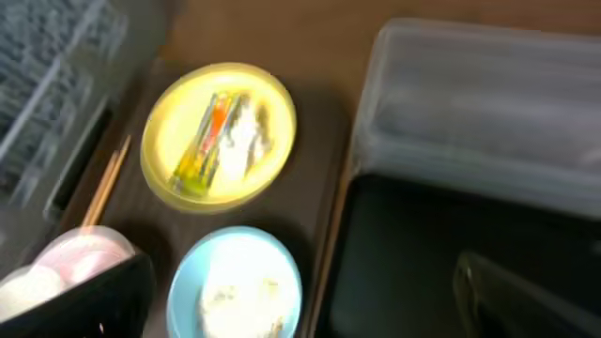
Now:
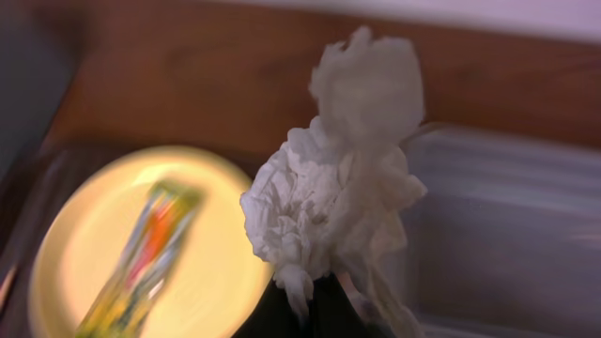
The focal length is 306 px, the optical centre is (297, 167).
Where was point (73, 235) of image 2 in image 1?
[166, 119]
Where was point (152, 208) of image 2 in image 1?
[214, 105]
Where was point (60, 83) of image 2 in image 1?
[159, 31]
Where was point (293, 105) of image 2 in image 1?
[318, 40]
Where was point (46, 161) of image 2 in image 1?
[149, 79]
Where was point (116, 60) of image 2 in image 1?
[194, 16]
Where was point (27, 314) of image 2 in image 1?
[138, 168]
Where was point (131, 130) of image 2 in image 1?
[203, 59]
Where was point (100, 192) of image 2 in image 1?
[183, 94]
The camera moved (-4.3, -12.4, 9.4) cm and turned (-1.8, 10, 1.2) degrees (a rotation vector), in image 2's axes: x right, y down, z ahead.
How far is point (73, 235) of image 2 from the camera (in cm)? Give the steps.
Match in image 1: (166, 119)
Lens distortion: small
With the camera's turn undone = (166, 119) rotated by (1.8, -10, -1.2) degrees = (95, 107)
Disparity in y = 107 - 235 = -128 px
Pixels from centre = 107 - 167 = -60 px
Depth = (focal length * move down - pixels from centre * move ahead) / disparity = (306 * (-12.4) - (-60) * 9.4) / (-128) = (-3794.4 - (-564)) / (-128) = -3230.4 / (-128) = 25.2 cm
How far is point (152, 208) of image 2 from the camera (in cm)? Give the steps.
Match in image 1: (214, 105)
Lens distortion: small
With the camera's turn undone = (214, 105) rotated by (1.8, -10, -1.2) degrees = (151, 93)
Disparity in y = 93 - 208 = -115 px
Pixels from centre = 93 - 167 = -74 px
Depth = (focal length * move down - pixels from centre * move ahead) / disparity = (306 * (-12.4) - (-74) * 9.4) / (-115) = (-3794.4 - (-695.6)) / (-115) = -3098.8 / (-115) = 26.9 cm
